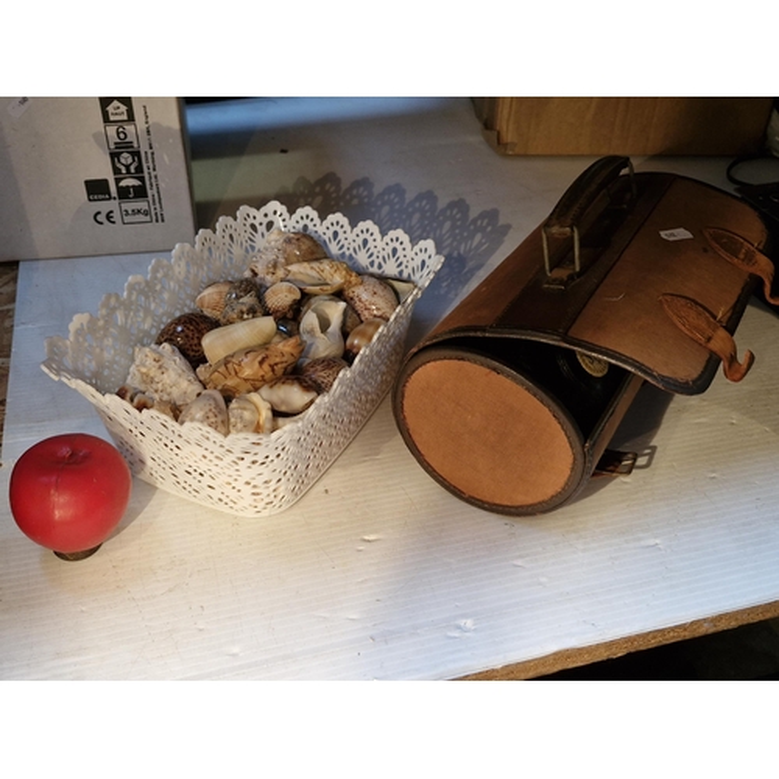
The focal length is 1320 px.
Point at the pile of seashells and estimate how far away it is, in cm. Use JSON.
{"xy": [264, 338], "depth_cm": 88.4}
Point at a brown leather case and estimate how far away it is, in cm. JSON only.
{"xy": [580, 337], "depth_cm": 79.2}
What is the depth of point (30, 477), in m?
0.779
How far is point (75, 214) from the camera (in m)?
1.095
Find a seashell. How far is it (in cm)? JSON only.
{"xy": [253, 366], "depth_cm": 84.5}
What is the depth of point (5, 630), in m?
0.796
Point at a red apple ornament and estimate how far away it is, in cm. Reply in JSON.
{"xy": [70, 493], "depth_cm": 77.6}
